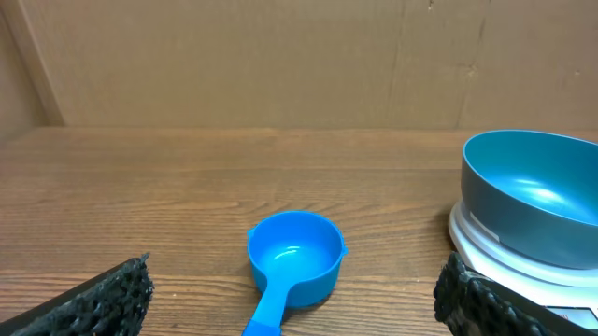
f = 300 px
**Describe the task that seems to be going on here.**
The gripper seems to be set up for scooping and weighing something with the blue scoop, bowl and scale.

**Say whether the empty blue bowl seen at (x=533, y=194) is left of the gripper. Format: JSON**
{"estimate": false}

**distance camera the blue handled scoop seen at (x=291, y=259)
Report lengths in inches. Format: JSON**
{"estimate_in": 12.2}

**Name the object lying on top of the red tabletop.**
The tabletop is brown wood, not red; a blue scoop is on it.

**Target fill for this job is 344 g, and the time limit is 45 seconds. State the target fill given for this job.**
The target fill is 344 g.

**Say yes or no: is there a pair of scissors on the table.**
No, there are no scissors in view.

